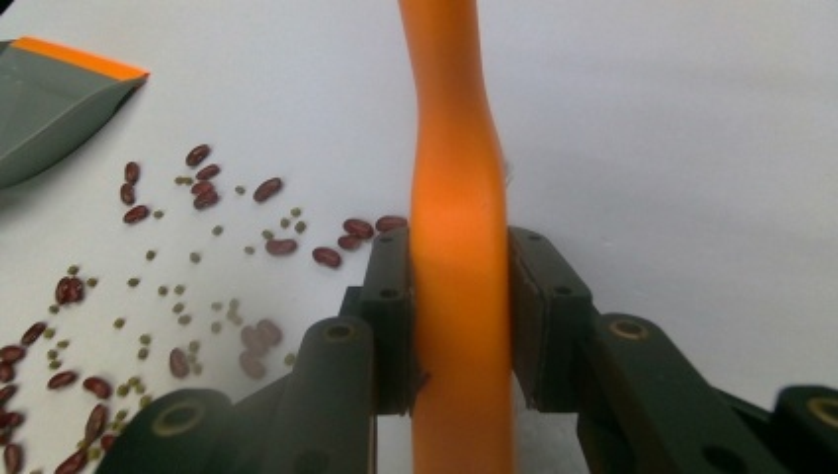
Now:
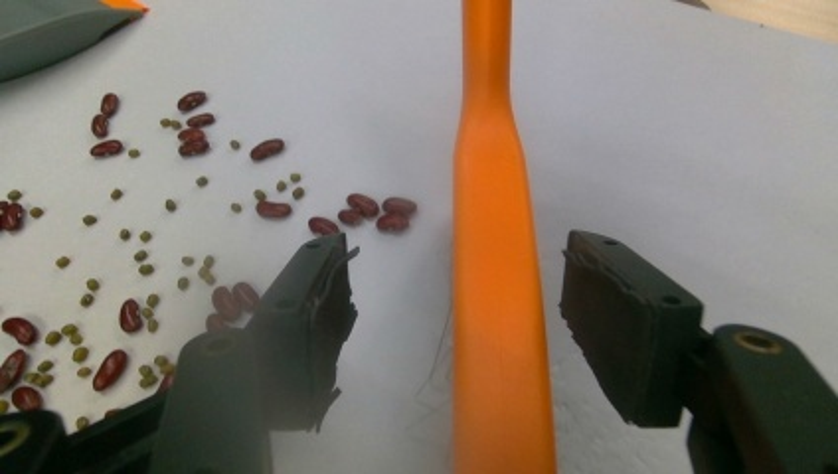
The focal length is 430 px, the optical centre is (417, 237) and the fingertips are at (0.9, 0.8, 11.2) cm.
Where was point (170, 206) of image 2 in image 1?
[195, 258]
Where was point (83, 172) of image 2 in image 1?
[121, 239]
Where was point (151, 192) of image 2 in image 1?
[177, 248]
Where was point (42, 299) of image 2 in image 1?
[109, 358]
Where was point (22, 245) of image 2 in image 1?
[86, 313]
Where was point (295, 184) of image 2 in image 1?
[296, 219]
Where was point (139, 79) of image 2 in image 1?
[152, 143]
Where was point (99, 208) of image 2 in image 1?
[139, 270]
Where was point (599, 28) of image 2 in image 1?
out of view
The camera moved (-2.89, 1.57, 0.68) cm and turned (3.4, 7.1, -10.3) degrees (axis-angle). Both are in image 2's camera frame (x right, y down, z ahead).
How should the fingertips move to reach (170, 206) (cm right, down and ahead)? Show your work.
In image 1: (195, 258)
Lens distortion: small
Without the rotation = (195, 258) rotated by (-3.4, -7.1, 10.3) degrees = (120, 238)
Disparity in x = 120 - 170 = -50 px
Pixels from centre = 120 - 417 = -297 px
Depth = (focal length * move right - pixels from centre * move ahead) / disparity = (430 * (-2.89) - (-297) * 0.68) / (-50) = (-1242.7 - (-201.96)) / (-50) = -1040.74 / (-50) = 20.8 cm
Right of the camera = (x - centre x) * depth / focal length = (170 - 417) * 20.8 / 430 = -11.9 cm
Down from the camera = (y - centre y) * depth / focal length = (206 - 237) * 20.8 / 430 = -1.5 cm
From the fingertips = (right, down, depth) - fingertips = (-11.9, -1.5, 20.8) - (0.9, 0.8, 11.2) = (-12.8, -2.3, 9.6) cm
Would closing now pinch that exact spot? no
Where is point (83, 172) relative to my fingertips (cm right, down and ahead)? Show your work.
In image 1: (121, 239)
Lens distortion: small
Without the rotation = (121, 239) rotated by (-3.4, -7.1, 10.3) degrees = (38, 203)
Disparity in x = 38 - 83 = -45 px
Pixels from centre = 38 - 417 = -379 px
Depth = (focal length * move right - pixels from centre * move ahead) / disparity = (430 * (-2.89) - (-379) * 0.68) / (-45) = (-1242.7 - (-257.72)) / (-45) = -984.98 / (-45) = 21.9 cm
Right of the camera ~ -17.2 cm
Down from the camera ~ -3.3 cm
From the fingertips = (right, down, depth) - fingertips = (-17.2, -3.3, 21.9) - (0.9, 0.8, 11.2) = (-18.1, -4.1, 10.7) cm
Would closing now pinch that exact spot? no
